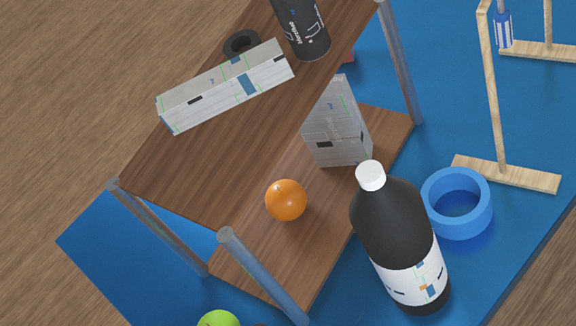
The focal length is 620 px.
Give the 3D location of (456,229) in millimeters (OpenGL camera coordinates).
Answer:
(244, -96, -900)

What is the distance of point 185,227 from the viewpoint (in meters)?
1.120

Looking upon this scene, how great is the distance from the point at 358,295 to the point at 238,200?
0.292m

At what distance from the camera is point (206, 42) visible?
282.0cm

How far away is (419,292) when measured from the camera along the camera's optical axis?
2.680 feet

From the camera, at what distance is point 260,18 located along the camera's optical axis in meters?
0.926

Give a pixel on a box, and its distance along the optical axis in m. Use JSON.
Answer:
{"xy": [223, 87], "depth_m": 0.809}

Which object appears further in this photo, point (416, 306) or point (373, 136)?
point (373, 136)

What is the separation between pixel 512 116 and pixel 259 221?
0.451 meters

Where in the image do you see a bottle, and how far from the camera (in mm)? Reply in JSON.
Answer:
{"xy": [399, 240], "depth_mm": 705}

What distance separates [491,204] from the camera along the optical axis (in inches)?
36.06

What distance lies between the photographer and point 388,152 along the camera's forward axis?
3.435 feet

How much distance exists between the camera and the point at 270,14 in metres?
0.923

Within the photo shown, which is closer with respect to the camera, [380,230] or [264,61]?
[380,230]

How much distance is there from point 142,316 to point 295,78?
1.634 ft

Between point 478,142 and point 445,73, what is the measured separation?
6.61 inches

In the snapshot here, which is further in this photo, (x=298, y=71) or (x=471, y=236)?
(x=471, y=236)

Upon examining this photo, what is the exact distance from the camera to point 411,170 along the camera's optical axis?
1023 millimetres

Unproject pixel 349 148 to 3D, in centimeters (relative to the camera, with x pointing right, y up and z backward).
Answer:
(10.0, 2.4, -101.7)
